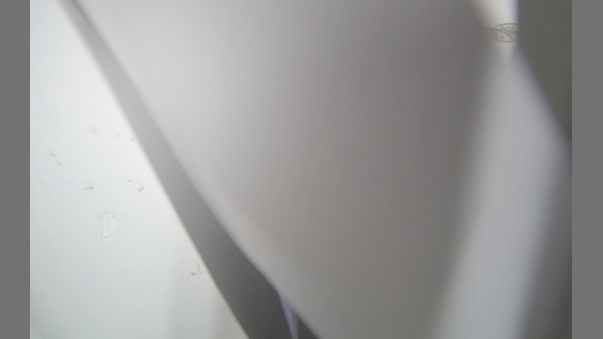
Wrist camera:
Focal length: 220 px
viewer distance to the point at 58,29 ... 0.12 meters
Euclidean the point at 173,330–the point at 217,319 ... 0.03 meters
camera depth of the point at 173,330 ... 0.14 meters
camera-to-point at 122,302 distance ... 0.13 meters
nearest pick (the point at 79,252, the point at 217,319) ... the point at 79,252
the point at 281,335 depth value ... 0.07 meters
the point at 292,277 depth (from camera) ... 0.12 meters
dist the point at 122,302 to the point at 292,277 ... 0.10 meters
